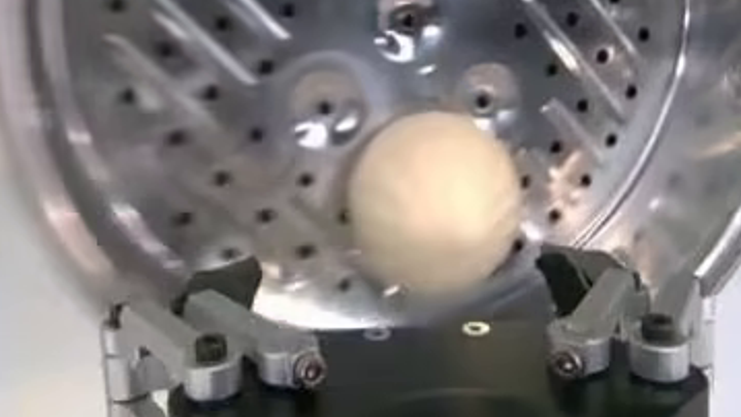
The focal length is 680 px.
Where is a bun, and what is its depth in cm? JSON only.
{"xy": [434, 201], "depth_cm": 27.0}
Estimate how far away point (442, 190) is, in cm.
27.1
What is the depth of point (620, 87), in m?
0.330
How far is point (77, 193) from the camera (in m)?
0.216
